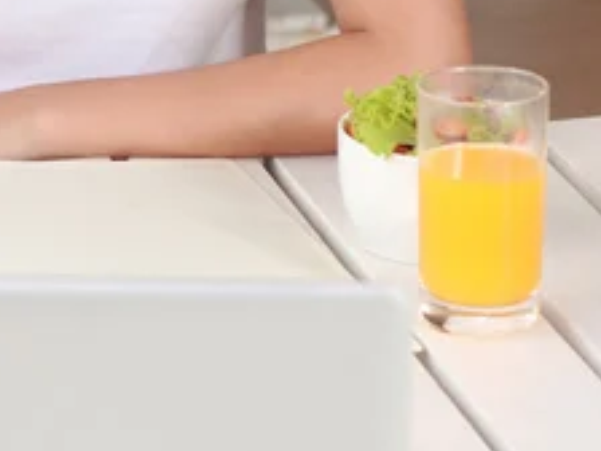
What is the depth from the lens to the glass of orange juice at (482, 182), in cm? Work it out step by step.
Edges: (482, 65), (482, 330)
Actual span across the line of sight ≈ 10.3 cm
Apparent span = 330 - 65 = 265 px
Focal length ≈ 4410 px
Depth = focal length × actual span / apparent span = 4410 × 10.3 / 265 = 171.4 cm
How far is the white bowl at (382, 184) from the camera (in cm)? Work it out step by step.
Edges: (343, 119), (414, 265)
Actual span across the line of sight ≈ 6.5 cm
Apparent span = √((414 - 343)² + (265 - 119)²) = 162 px
Depth = focal length × actual span / apparent span = 4410 × 6.5 / 162 = 176.9 cm
